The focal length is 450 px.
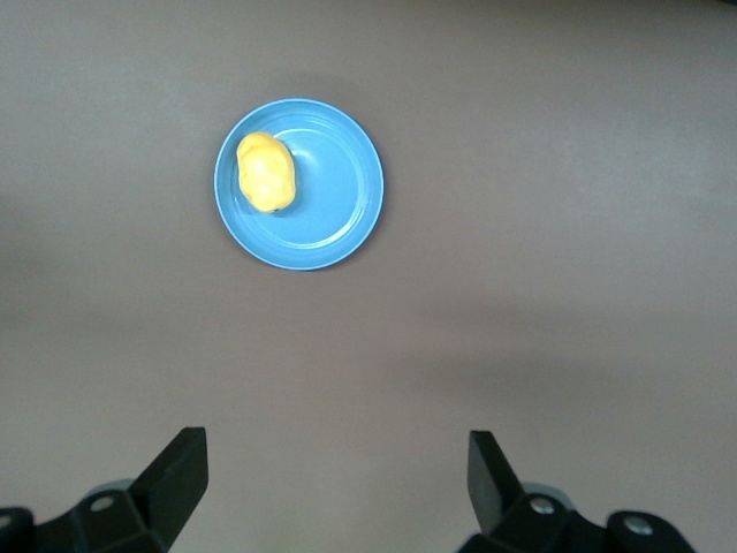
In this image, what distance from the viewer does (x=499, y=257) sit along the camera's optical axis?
57.5 centimetres

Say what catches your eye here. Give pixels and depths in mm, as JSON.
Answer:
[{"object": "potato", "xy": [266, 173], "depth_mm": 496}]

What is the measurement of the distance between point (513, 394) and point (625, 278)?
216 mm

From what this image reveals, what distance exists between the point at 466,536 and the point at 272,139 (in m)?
0.61

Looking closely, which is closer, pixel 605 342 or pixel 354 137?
pixel 354 137

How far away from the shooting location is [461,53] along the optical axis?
0.53 m

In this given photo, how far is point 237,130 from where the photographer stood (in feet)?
1.70

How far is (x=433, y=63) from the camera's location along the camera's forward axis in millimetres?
528

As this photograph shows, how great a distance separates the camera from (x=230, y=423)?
0.60 metres

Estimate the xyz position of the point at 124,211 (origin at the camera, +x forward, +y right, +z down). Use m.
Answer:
(0.547, -0.304, -0.083)

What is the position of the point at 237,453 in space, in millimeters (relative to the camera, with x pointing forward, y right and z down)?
(613, -185, 242)

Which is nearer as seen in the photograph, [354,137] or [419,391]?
[354,137]

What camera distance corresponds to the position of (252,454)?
61.5 centimetres

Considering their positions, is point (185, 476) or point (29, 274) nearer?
point (185, 476)

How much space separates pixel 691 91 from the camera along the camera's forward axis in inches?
21.44

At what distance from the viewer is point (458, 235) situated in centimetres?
56.8

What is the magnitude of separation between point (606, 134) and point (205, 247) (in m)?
0.52

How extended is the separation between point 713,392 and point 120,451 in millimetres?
830
